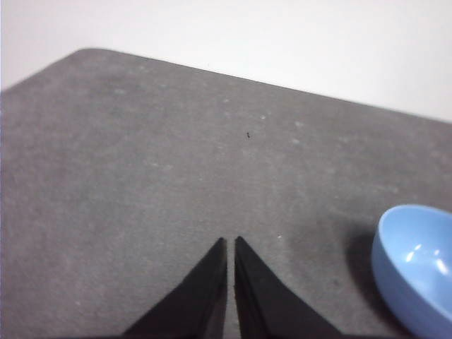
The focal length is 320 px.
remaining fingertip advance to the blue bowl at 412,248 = 0.152 m
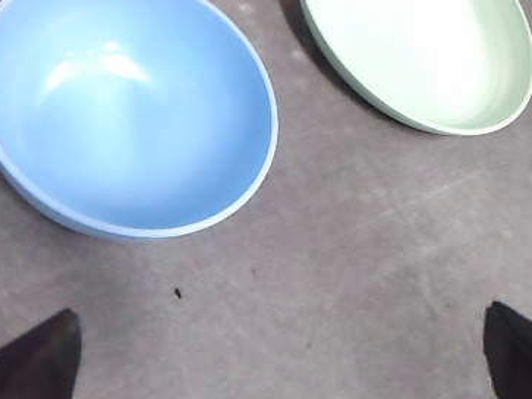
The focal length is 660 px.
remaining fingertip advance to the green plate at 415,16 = 0.391 m
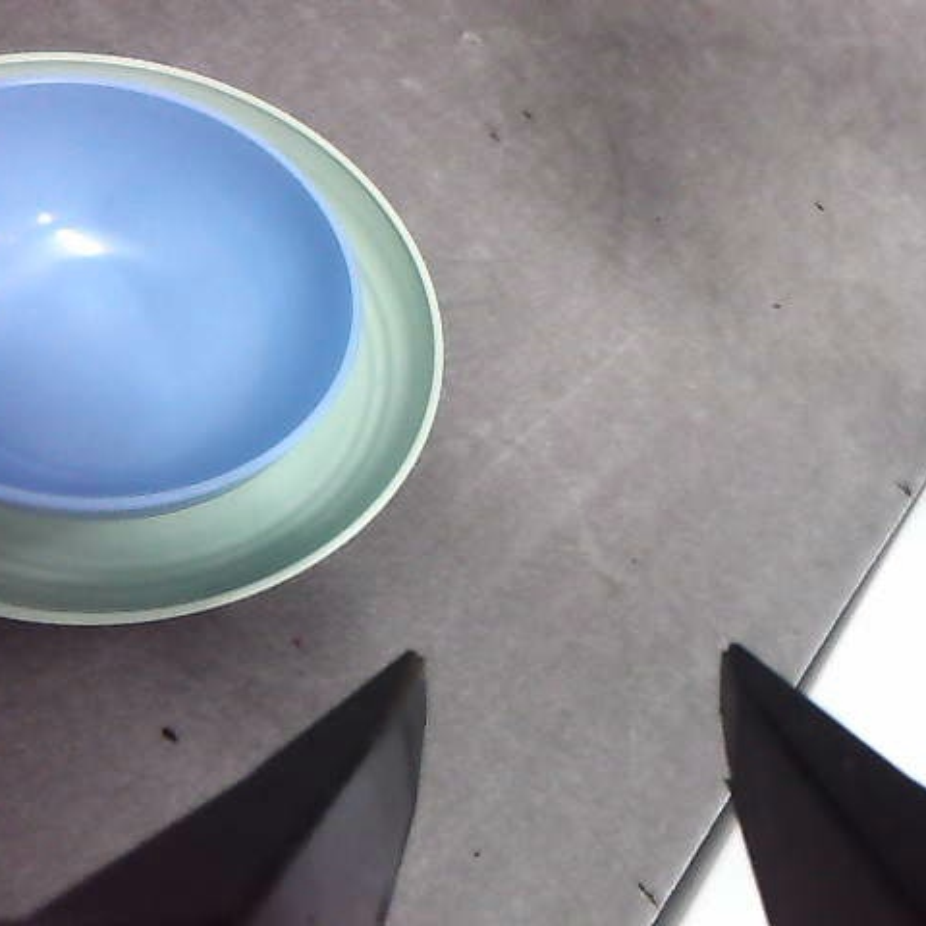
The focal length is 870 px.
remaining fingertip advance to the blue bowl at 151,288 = 0.180 m
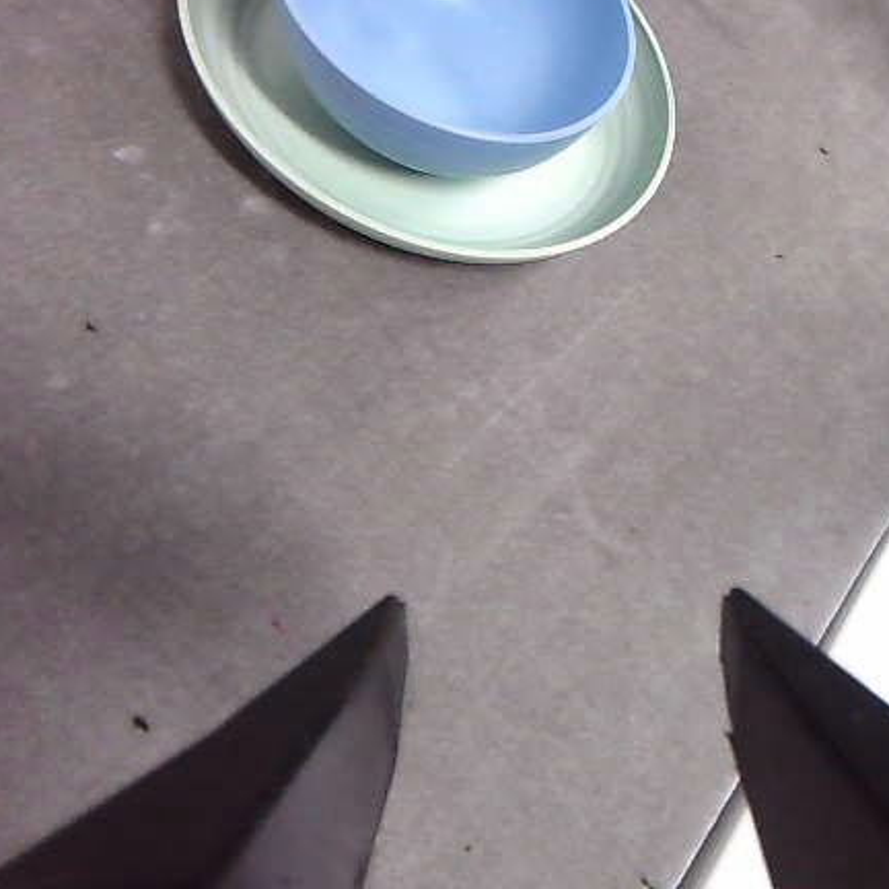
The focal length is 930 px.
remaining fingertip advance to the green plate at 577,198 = 0.288 m
